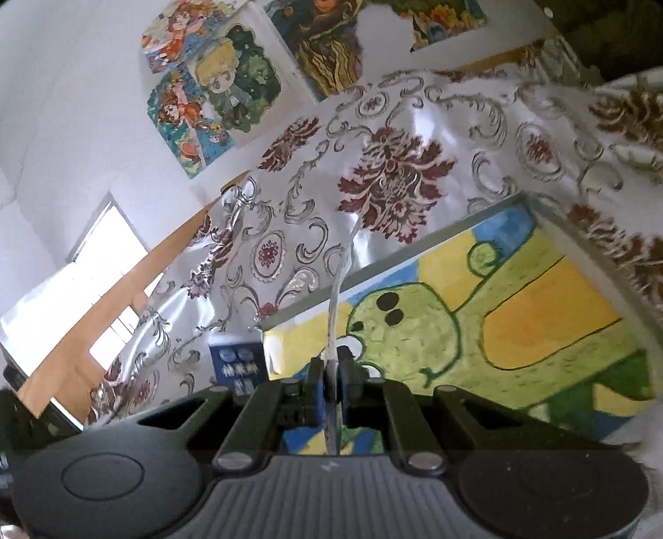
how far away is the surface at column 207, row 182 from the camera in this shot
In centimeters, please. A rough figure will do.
About 108 centimeters.

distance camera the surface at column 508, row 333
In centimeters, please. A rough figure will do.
About 23 centimeters.

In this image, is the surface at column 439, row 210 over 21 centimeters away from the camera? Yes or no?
Yes.

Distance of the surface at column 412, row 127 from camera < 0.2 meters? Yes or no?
No.

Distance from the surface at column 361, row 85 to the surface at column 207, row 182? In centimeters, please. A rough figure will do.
About 71 centimeters.

